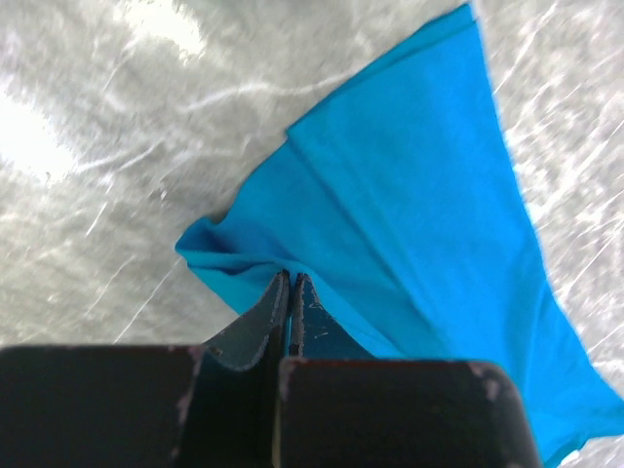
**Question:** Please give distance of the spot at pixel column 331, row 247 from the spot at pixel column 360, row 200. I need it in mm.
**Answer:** 35mm

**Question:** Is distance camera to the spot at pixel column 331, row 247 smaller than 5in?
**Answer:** nope

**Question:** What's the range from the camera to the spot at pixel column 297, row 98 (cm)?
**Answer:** 20.5cm

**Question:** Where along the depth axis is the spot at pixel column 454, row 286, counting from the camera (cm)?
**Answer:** 30.4cm

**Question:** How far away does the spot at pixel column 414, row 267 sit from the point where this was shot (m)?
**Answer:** 0.280m

